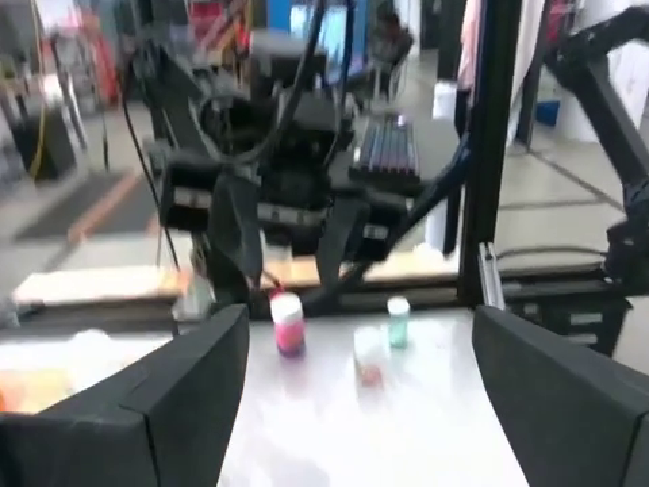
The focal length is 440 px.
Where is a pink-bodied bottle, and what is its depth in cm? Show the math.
Location: (287, 313)
Endpoints: (283, 292), (294, 356)
Size in pixels = sqrt((294 - 283)**2 + (356 - 292)**2) = 65 px
Real size ~ 8.4 cm
Depth = focal length * real size / size in pixels = 440 * 8.4 / 65 = 56.9 cm
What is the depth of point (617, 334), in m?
0.654
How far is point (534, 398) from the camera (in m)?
0.081
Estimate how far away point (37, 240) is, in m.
2.797
